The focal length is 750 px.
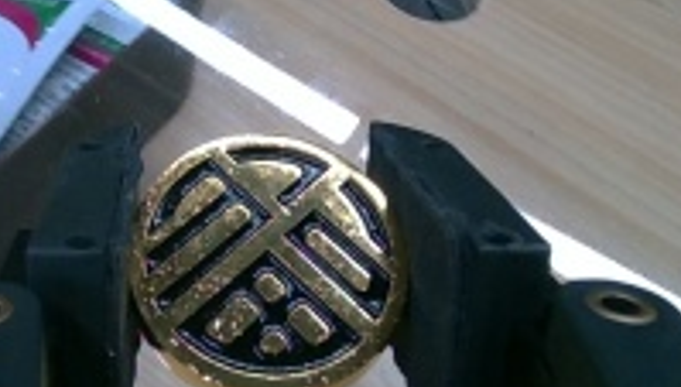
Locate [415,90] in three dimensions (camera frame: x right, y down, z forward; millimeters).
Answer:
(30, -42, 315)

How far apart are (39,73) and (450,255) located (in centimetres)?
17.2

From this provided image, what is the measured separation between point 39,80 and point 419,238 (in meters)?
0.163

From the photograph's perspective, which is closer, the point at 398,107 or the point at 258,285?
the point at 258,285

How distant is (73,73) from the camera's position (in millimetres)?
217

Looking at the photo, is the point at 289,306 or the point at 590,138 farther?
the point at 590,138

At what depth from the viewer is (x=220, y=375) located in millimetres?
80

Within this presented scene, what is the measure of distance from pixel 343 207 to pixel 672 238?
247 millimetres

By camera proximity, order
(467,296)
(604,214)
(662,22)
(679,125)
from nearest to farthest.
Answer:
(467,296) < (604,214) < (679,125) < (662,22)

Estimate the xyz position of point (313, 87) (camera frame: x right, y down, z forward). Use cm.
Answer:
(-1.1, -4.3, 30.3)

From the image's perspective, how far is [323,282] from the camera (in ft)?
0.283

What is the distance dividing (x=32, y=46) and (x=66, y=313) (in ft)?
0.566

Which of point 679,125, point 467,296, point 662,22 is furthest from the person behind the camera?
point 662,22

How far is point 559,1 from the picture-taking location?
0.365 meters

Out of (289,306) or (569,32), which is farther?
(569,32)

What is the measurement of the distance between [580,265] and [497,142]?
2.18 inches

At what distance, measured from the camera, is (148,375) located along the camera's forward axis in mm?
227

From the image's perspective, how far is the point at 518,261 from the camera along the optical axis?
0.076 m

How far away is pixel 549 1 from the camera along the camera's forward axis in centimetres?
36.3

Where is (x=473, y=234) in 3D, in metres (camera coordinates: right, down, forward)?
(0.013, 0.004, 0.077)

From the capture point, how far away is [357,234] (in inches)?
3.53

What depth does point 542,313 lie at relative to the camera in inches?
3.08

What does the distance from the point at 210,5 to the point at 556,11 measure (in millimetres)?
160
